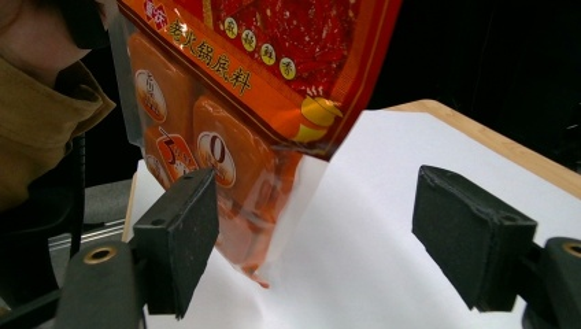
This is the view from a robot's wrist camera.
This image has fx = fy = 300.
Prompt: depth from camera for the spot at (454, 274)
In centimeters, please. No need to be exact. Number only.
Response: 8

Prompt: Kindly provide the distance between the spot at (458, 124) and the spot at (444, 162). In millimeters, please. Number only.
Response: 147

